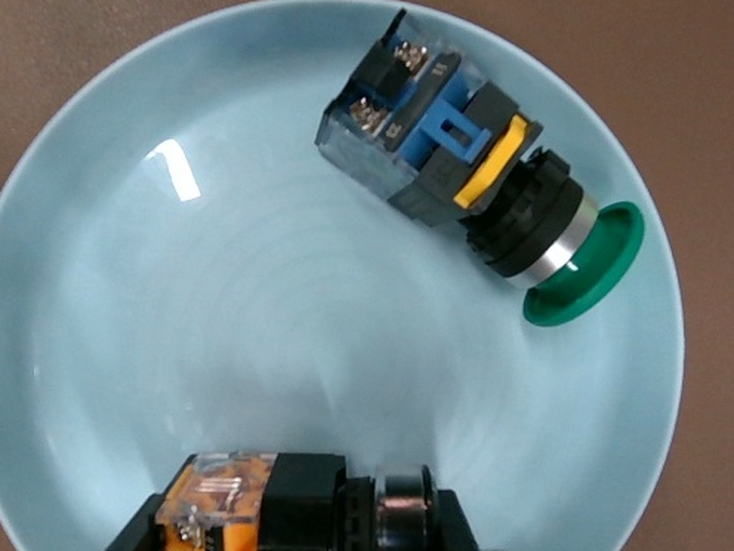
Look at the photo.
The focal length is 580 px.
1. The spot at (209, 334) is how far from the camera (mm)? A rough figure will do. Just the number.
158
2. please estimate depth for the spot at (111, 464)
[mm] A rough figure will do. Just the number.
155
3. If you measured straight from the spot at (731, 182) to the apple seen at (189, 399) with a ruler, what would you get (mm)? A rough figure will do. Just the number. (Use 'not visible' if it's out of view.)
not visible
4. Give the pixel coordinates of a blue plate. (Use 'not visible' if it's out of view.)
(85, 307)
